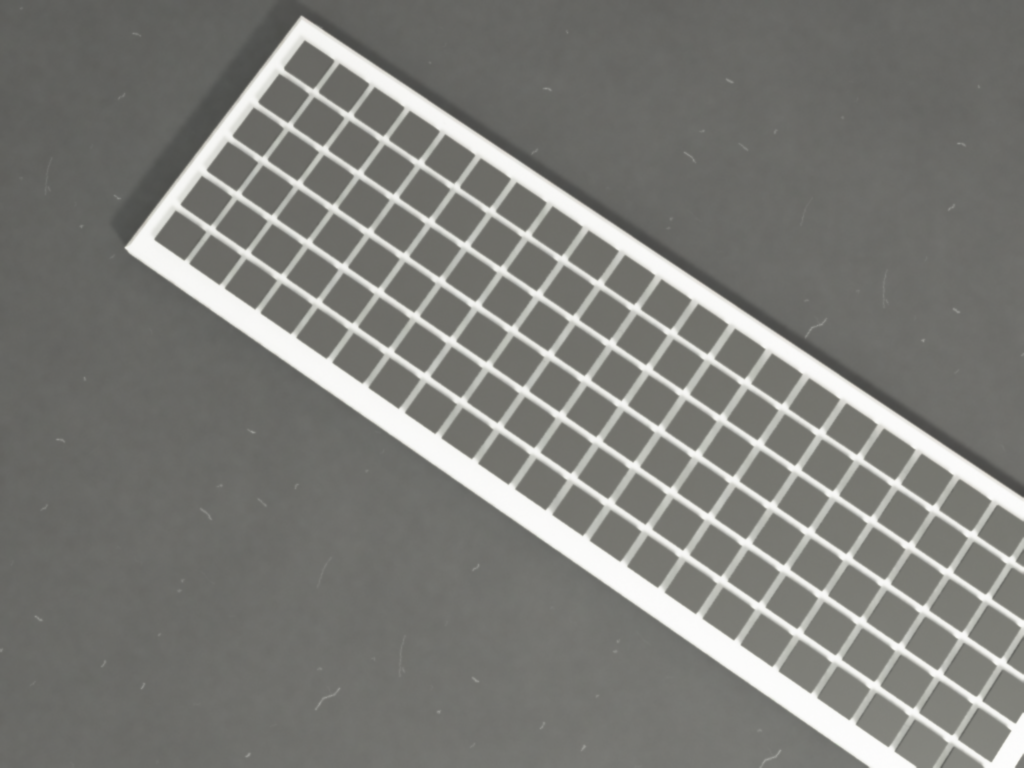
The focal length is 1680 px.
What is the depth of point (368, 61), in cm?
74.5
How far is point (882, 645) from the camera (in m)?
0.696
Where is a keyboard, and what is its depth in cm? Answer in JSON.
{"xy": [610, 406], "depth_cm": 71.4}
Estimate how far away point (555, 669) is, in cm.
71.1
